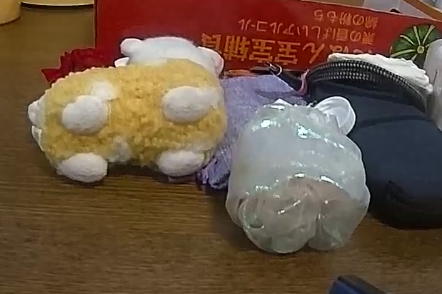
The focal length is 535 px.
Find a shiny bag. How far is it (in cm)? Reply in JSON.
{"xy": [296, 183], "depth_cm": 21.5}
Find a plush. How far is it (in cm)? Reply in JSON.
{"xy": [129, 118], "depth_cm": 26.5}
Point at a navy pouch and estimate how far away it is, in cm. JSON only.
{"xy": [407, 142], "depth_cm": 28.0}
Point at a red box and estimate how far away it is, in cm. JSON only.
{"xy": [235, 23], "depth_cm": 42.1}
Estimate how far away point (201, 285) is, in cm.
21.8
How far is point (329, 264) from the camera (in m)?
0.233
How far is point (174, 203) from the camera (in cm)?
27.1
